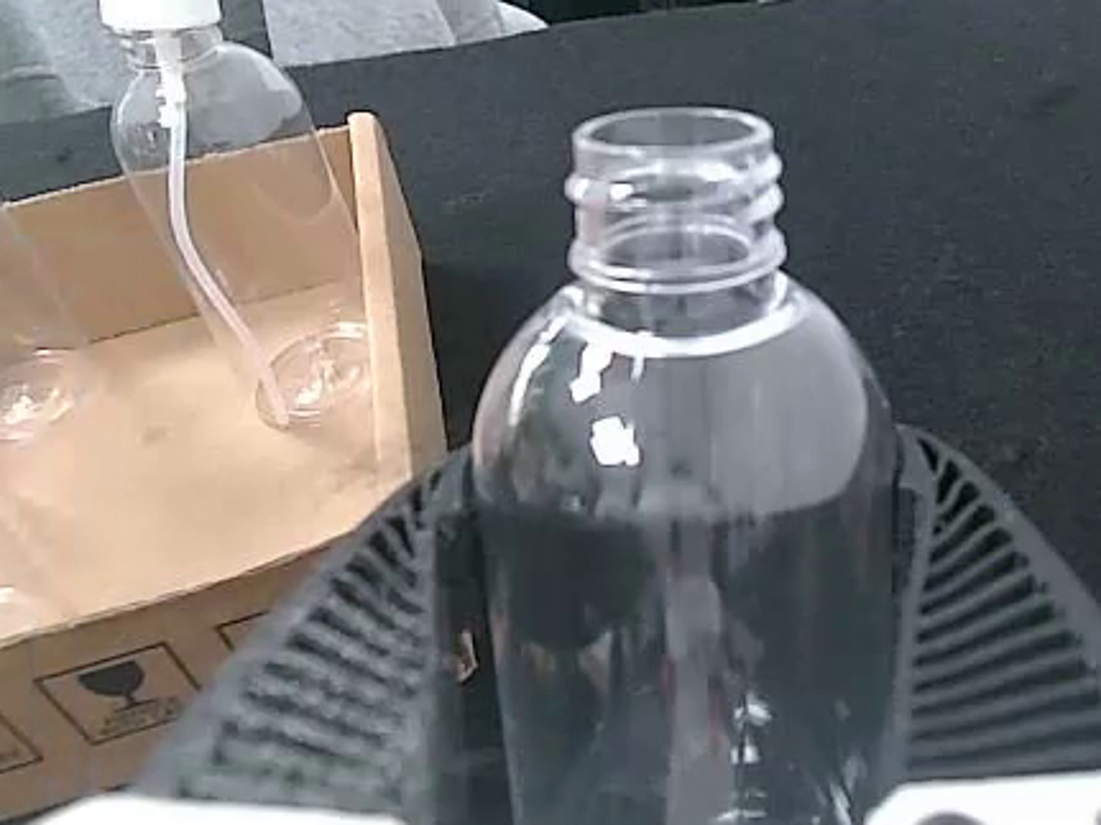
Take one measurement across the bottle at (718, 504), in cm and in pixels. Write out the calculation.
True size ≈ 4.0 cm
Endpoints: (478, 504), (890, 504)
Size in pixels = 890 − 478 = 412 px
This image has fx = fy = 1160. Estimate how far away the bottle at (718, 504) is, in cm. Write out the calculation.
Distance from the camera = focal length × true size ÷ size in pixels = 1160 × 4.0 ÷ 412 = 11.3 cm
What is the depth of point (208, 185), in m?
0.26
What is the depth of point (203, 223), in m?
0.26
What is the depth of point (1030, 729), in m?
0.09
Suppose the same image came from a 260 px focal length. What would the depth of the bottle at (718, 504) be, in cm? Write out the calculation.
Distance from the camera = focal length × true size ÷ size in pixels = 260 × 4.0 ÷ 412 = 2.5 cm
